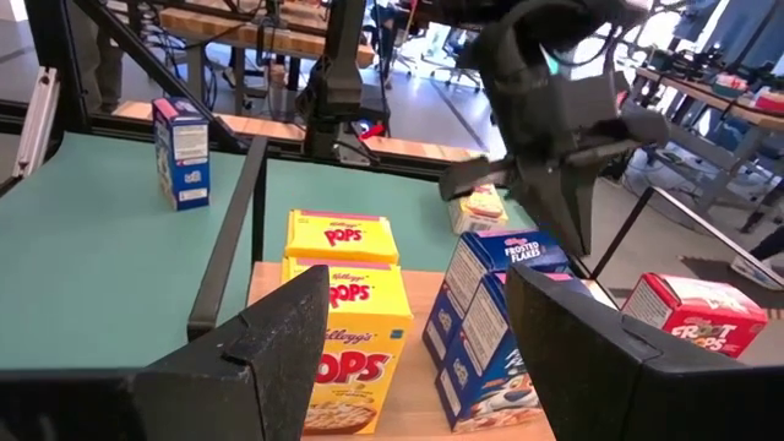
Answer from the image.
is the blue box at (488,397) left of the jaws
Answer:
No.
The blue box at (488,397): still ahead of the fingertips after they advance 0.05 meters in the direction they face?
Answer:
Yes.
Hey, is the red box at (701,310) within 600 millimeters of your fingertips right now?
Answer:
Yes.
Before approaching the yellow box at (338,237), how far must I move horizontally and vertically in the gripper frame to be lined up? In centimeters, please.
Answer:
4.3 centimeters left, 4.5 centimeters down.
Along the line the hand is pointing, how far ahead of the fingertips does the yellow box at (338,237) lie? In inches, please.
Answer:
5.4 inches.
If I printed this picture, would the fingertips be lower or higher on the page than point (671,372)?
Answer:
Higher.
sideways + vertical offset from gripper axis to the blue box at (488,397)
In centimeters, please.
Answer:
5.6 centimeters right, 15.5 centimeters down.
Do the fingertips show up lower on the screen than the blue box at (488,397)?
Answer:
No.
